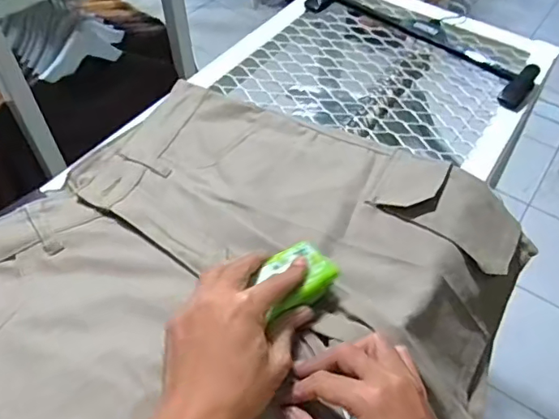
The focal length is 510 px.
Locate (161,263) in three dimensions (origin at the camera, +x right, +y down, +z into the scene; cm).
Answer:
(-10.8, 5.0, 48.4)

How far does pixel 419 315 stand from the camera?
17.94 inches

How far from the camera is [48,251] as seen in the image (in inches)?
19.47

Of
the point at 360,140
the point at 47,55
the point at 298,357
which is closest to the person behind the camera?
the point at 298,357

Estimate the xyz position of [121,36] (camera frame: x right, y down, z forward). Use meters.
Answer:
(-0.311, -0.343, 1.053)

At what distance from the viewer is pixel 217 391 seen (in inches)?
13.47

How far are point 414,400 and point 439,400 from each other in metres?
0.107

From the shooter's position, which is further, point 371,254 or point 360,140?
point 360,140

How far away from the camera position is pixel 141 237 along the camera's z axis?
0.501m

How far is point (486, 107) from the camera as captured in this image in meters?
0.638

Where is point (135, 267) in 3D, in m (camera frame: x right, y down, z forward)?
(-0.130, 0.053, 0.480)

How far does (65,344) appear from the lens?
433mm

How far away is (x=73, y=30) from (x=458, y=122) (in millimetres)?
741

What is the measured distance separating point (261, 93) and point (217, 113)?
0.077 m

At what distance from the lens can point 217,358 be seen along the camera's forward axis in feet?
1.160

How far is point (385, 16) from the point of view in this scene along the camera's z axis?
30.12 inches

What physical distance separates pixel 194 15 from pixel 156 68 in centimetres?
161.9

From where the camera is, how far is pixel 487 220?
1.729 feet

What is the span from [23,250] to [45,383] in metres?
0.141

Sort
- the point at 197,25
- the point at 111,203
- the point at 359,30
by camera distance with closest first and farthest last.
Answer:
the point at 111,203 < the point at 359,30 < the point at 197,25

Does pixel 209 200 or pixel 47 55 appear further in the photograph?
pixel 47 55

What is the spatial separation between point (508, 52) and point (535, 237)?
1.503 m

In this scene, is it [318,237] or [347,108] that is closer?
[318,237]
